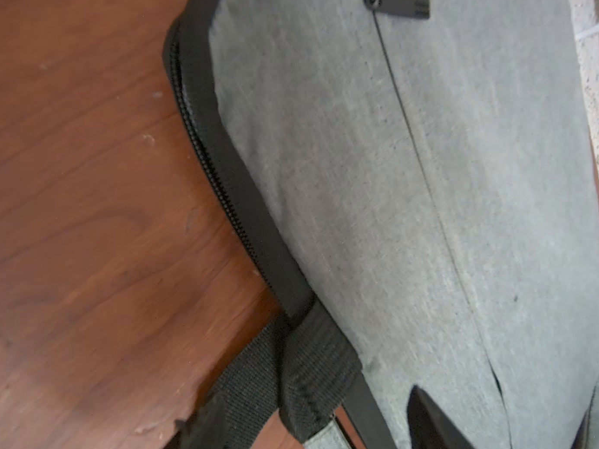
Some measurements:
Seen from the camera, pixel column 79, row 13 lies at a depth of 10.5 centimetres.
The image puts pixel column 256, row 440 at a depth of 13.6 centimetres.
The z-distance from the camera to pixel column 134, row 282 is 11.3 centimetres.
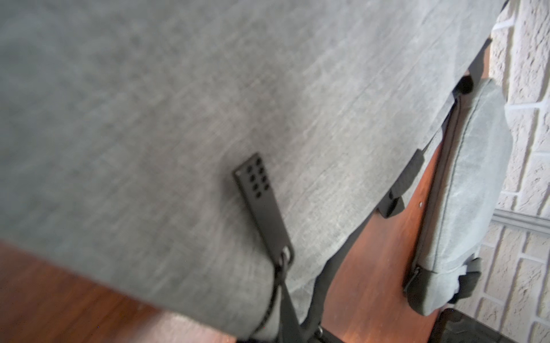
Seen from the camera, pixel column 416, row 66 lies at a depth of 12.5 centimetres.
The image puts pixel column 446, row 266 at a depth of 25.7 centimetres.
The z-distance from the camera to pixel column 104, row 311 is 6.8 centimetres.
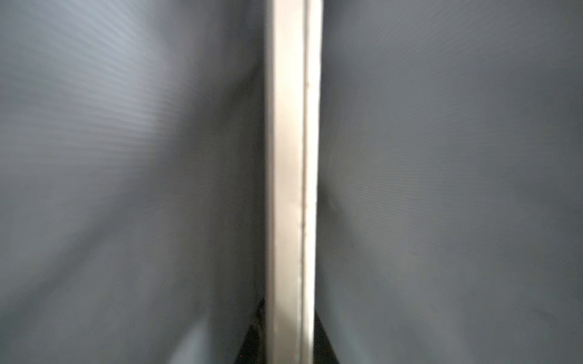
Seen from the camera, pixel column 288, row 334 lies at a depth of 5.7 centimetres.
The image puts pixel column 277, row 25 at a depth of 4.9 centimetres.
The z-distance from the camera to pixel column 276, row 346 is 5.7 centimetres.
